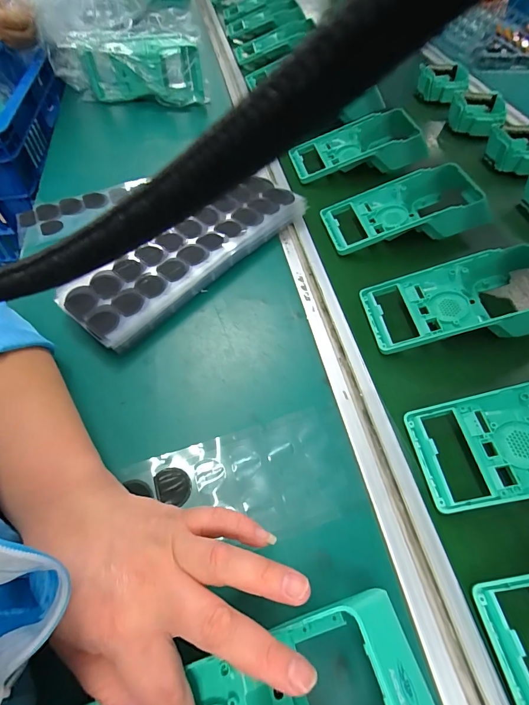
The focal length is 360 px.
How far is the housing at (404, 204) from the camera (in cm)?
43.1
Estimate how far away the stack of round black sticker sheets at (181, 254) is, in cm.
40.1
